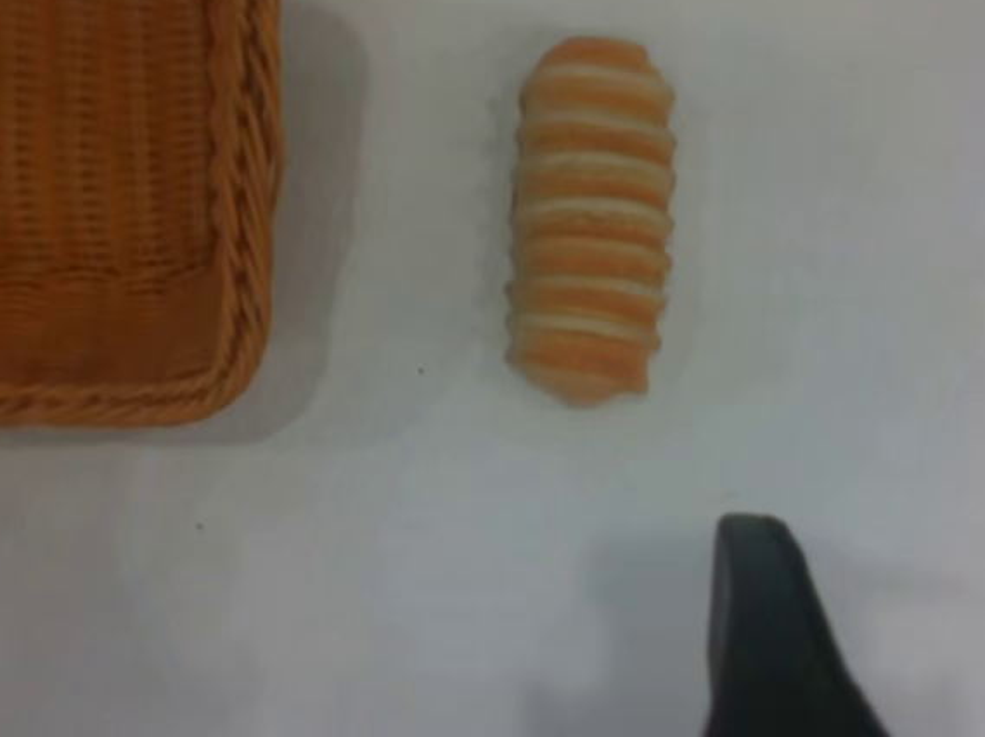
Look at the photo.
> open gripper how much for the bread? Measure in m.
0.061m
> From end to end, how long is the bread? Measure in m.
0.144m
> In this picture, how far from the camera is the basket? Measure in m.
0.430m
